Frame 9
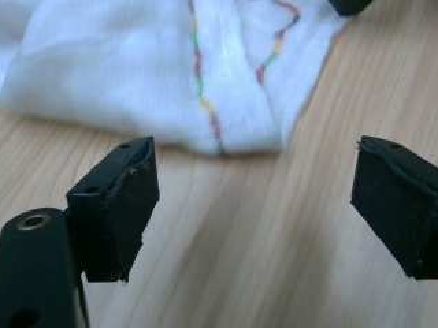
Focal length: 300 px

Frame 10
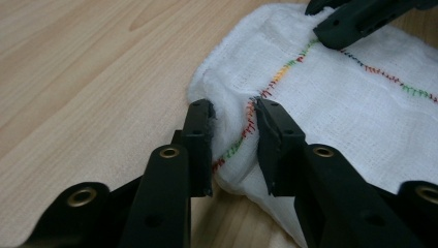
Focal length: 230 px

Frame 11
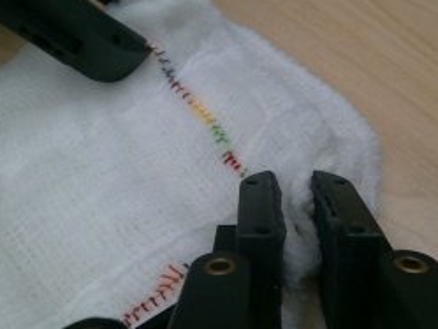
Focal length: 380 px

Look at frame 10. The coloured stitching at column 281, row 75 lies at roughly 0.110 m from the camera.
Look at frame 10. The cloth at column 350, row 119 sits 0.102 m from the camera.
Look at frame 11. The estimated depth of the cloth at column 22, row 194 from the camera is 0.101 m.
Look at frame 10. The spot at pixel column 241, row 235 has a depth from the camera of 0.096 m.
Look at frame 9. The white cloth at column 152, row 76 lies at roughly 0.144 m from the camera.
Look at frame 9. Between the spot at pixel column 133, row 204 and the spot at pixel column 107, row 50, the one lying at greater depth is the spot at pixel column 107, row 50.
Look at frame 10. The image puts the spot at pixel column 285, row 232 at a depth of 0.098 m.
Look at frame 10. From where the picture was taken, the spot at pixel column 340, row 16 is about 0.119 m away.
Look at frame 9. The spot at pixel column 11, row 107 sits 0.154 m from the camera.
